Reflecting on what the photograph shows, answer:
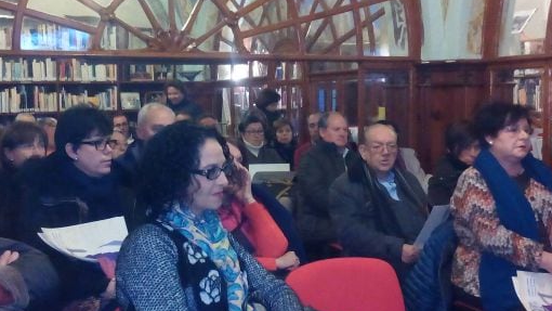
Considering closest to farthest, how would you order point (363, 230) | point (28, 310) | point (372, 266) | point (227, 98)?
point (28, 310)
point (372, 266)
point (363, 230)
point (227, 98)

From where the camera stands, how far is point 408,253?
3.43 m

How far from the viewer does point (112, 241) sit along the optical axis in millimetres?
2422

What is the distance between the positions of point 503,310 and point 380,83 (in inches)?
142

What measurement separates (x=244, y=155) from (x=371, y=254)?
1.09 m

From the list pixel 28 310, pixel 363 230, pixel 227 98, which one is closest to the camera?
pixel 28 310

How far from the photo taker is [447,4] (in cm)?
616

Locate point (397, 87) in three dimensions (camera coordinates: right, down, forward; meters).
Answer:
(1.10, -0.62, 6.34)

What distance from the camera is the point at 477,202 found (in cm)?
301

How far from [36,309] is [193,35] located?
3.95 meters

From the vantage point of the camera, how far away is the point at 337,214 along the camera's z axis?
11.9 ft

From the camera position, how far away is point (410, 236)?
3703mm

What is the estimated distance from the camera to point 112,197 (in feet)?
9.21

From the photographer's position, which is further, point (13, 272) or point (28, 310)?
point (28, 310)

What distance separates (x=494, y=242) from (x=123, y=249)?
5.51 ft

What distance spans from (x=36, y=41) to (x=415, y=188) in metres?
3.20

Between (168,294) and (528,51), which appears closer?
(168,294)

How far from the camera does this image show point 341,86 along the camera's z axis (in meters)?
6.81

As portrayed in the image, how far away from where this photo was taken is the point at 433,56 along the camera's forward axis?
6.23 metres

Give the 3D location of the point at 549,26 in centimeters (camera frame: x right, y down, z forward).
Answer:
(216, -102, 563)

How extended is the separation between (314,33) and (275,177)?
7.89 ft

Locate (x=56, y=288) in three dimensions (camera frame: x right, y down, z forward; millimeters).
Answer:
(-640, 389, 2015)

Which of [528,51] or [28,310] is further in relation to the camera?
[528,51]
